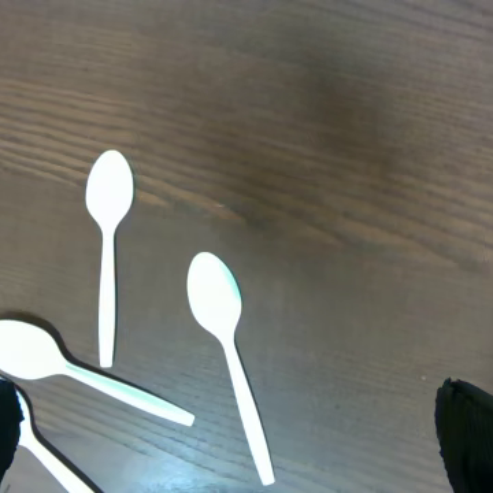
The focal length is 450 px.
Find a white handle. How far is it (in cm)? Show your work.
Position in the image: (129, 395)
Endpoints: (67, 370), (193, 420)
Apparent span = √((193 − 67)² + (420 − 370)²) = 136 px
Actual span ≈ 10.0 cm
Depth = focal length × actual span / apparent span = 450 × 10.0 / 136 = 33.1 cm
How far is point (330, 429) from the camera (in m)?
0.311
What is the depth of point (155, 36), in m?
0.377
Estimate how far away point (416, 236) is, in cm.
33.3
